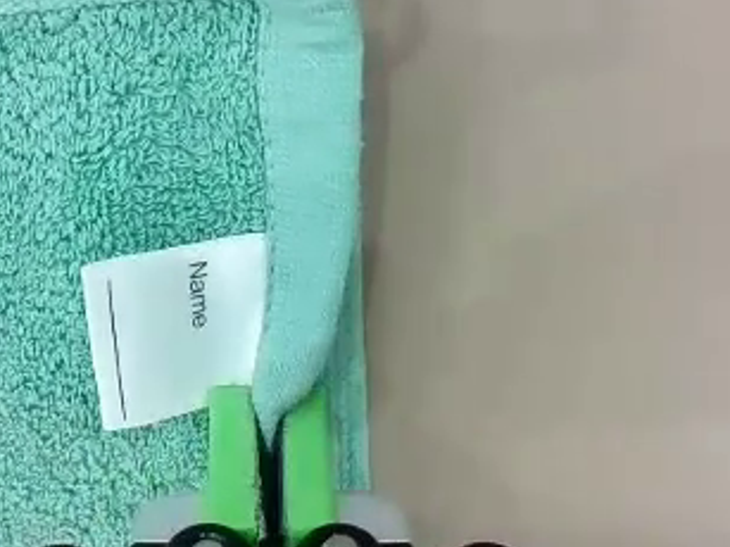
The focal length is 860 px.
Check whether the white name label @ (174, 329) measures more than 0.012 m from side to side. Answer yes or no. Yes.
